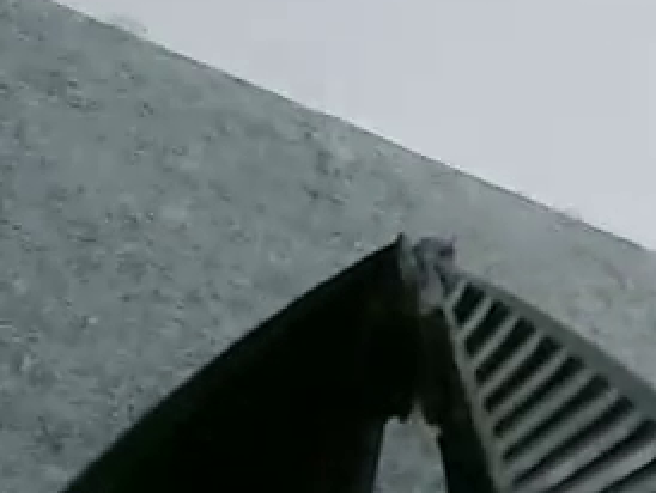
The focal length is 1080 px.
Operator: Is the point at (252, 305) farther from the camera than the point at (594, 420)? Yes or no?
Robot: Yes.
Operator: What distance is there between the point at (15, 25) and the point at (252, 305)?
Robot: 15.2 centimeters.
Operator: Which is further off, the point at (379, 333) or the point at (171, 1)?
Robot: The point at (171, 1).
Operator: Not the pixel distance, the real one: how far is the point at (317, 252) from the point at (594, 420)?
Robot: 30.9 centimeters.
